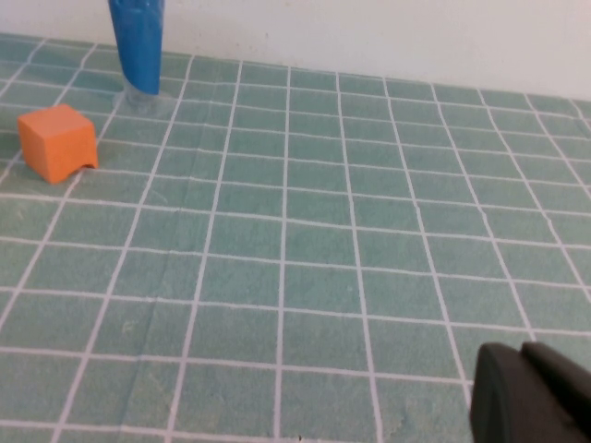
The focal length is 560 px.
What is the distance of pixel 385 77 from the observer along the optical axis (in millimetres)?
588

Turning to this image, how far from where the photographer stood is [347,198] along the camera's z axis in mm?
419

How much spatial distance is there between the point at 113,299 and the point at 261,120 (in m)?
0.235

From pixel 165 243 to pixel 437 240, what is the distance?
0.187 m

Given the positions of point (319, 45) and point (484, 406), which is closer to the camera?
point (484, 406)

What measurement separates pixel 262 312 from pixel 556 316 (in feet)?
0.608

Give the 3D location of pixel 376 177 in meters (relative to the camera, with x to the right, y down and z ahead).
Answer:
(0.071, -0.040, 0.445)

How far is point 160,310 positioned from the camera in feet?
1.028

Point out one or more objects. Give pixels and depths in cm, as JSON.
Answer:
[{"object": "orange block", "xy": [58, 139], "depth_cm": 36.9}, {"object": "dark-blue cone cup", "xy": [138, 41], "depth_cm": 43.6}]

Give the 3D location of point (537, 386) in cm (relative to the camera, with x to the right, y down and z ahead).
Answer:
(4.2, 2.6, 9.4)

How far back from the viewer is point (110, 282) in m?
0.324

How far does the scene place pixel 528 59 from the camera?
1.882ft

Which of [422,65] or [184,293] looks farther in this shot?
[422,65]

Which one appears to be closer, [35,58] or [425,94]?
[35,58]

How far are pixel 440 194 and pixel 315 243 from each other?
12.5 cm

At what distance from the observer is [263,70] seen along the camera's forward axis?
56.7 cm

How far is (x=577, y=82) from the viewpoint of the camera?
0.590 metres

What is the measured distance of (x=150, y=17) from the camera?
1.393ft
